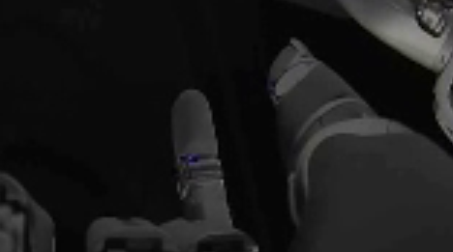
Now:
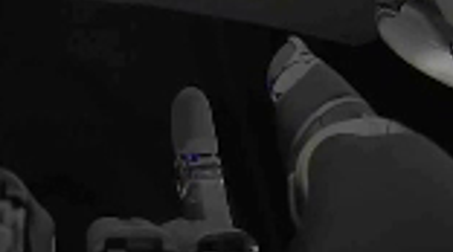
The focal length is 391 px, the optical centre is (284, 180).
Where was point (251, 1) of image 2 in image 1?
out of view
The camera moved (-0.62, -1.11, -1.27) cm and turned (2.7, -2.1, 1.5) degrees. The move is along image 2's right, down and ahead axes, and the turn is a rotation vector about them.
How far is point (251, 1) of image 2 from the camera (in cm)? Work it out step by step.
Match in image 1: out of view, so can't triangulate
Depth by eye ≈ 50.3 cm
